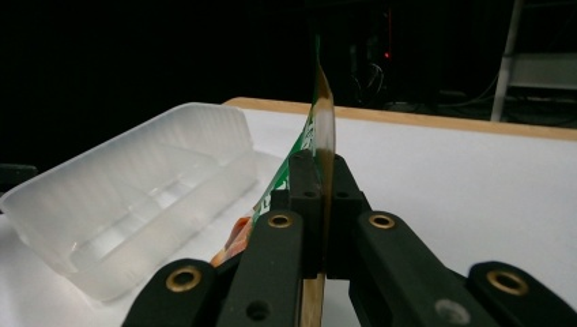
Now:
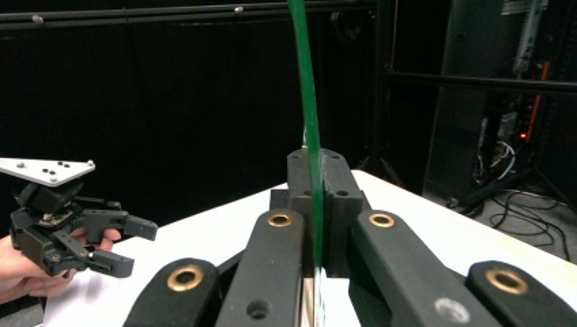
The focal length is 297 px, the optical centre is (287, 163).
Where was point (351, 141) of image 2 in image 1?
[244, 88]
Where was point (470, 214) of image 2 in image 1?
hidden
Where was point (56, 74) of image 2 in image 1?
out of view
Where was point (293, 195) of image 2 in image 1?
on the gripper
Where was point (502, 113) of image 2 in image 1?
[366, 38]
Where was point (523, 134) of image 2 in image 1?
[386, 53]
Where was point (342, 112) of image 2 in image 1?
[227, 61]
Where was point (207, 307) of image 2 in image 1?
on the gripper
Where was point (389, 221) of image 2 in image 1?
on the gripper
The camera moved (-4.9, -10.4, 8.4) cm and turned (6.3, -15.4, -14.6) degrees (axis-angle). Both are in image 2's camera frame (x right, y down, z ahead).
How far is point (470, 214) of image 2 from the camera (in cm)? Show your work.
Match in image 1: hidden, so can't triangulate
Estimated depth: about 155.0 cm
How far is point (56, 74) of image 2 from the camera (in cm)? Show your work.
Match in image 1: out of view, so can't triangulate
Estimated depth: about 88.3 cm
